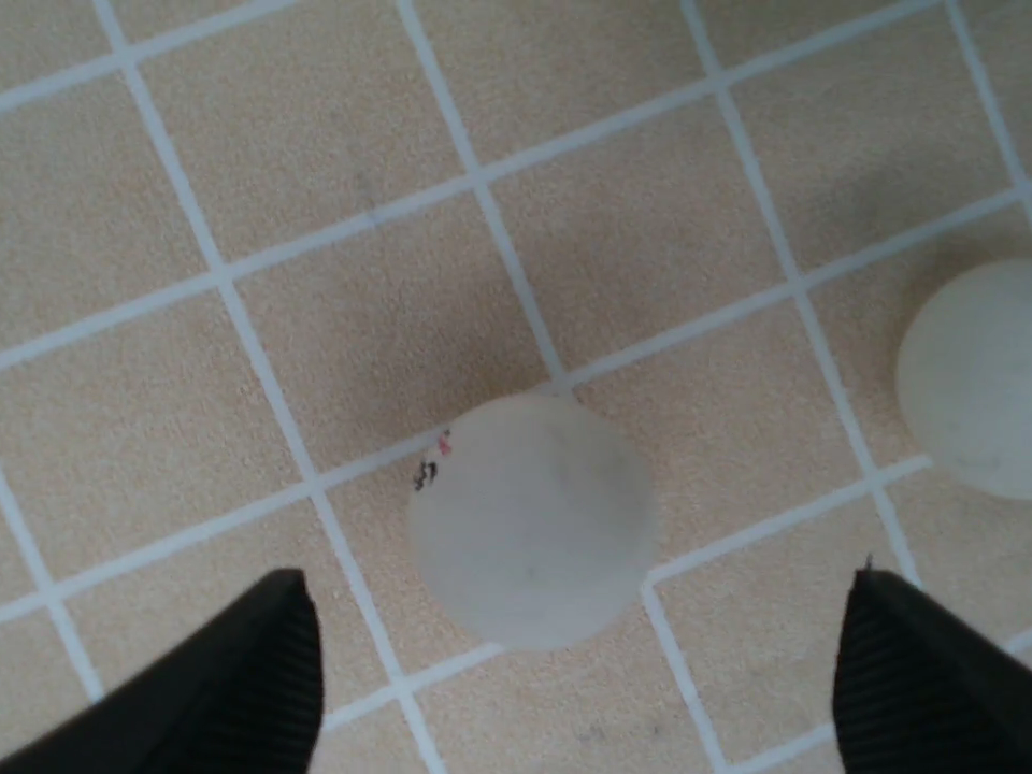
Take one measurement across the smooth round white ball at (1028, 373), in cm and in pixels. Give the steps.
Real size: about 3.8 cm
Opposite edges: (1028, 260), (1028, 499)
Size in the image = 499 - 260 = 239 px
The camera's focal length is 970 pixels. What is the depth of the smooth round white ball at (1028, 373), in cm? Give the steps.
Distance = focal length * real size / size in the image = 970 * 3.8 / 239 = 15.4 cm
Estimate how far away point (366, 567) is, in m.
0.171
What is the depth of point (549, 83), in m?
0.172
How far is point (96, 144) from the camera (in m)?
0.163
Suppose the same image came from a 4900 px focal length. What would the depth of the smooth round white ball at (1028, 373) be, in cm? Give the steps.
Distance = focal length * real size / size in the image = 4900 * 3.8 / 239 = 77.9 cm
